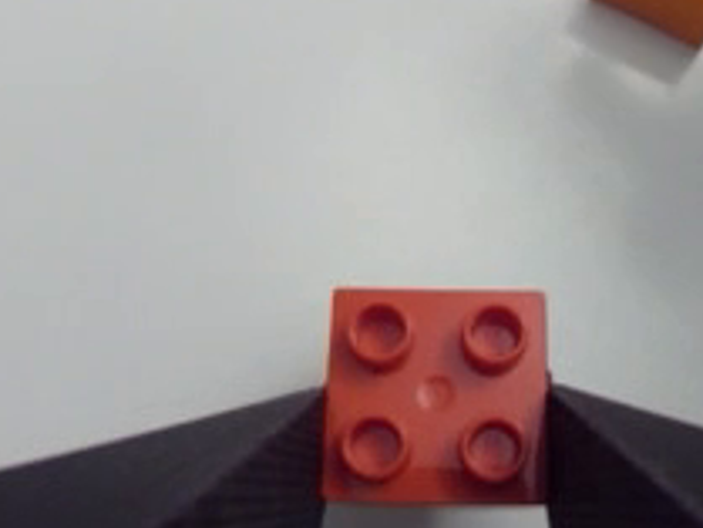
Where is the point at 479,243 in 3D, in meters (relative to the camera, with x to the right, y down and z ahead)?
(0.026, -0.004, 0.153)

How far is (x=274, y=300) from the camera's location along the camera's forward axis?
5.83 inches

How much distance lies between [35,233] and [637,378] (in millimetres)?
127

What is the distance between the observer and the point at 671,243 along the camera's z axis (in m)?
0.154

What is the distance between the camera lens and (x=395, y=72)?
6.40 inches

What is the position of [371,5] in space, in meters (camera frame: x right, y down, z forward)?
(0.004, -0.059, 0.167)

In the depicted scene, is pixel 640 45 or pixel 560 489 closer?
pixel 560 489

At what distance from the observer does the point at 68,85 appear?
0.159m

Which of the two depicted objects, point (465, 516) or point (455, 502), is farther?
point (465, 516)

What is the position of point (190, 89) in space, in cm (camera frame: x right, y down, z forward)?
(-3.5, -3.7, 16.0)

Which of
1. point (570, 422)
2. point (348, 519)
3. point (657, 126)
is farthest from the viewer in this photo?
point (657, 126)

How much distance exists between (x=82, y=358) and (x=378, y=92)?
0.083 meters

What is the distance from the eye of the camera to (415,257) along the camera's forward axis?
0.497 feet

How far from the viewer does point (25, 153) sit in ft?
0.507

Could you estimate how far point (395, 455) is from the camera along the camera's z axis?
0.336ft

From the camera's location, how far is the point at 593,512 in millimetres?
79

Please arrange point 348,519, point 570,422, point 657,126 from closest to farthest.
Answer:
point 570,422 < point 348,519 < point 657,126

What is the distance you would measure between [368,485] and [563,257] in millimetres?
72

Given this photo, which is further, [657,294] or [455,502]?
[657,294]

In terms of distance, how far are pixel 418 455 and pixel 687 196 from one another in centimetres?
9.5

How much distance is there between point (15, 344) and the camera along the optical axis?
5.66 inches

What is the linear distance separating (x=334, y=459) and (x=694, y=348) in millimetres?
87

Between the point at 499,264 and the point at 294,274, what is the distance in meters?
0.041
